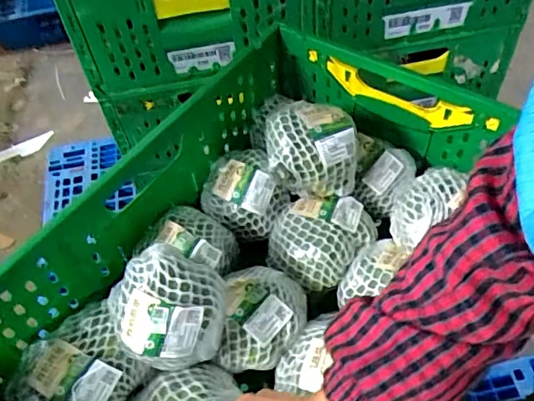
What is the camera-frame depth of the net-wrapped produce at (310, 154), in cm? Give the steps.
Edges: (299, 100), (299, 195)
True span parallel to the image plane ≈ 12.5 cm
Span in the image = 195 − 100 = 95 px
Focal length ≈ 510 px
Distance from the camera = focal length × true span ÷ span in the image = 510 × 12.5 ÷ 95 = 67.1 cm
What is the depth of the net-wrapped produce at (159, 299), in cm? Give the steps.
Edges: (166, 244), (166, 370)
True span parallel to the image plane ≈ 13.5 cm
Span in the image = 370 − 244 = 126 px
Distance from the camera = focal length × true span ÷ span in the image = 510 × 13.5 ÷ 126 = 54.6 cm
